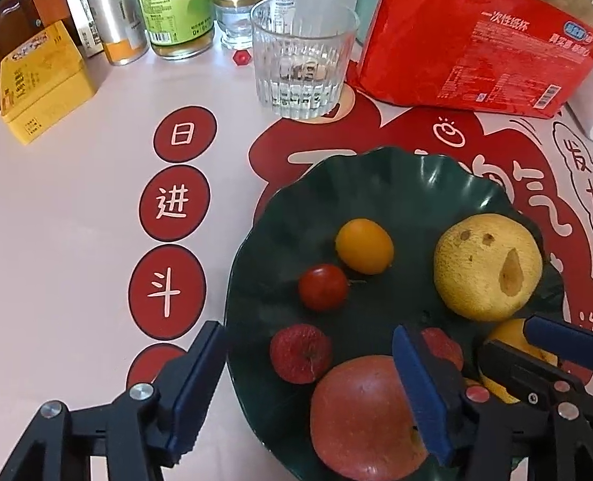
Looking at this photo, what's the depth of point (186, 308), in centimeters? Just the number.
19.9
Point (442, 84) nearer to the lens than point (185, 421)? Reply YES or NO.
NO
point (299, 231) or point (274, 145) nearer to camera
point (299, 231)
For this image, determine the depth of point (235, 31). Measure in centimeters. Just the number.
28.7
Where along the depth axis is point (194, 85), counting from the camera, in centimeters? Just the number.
28.2
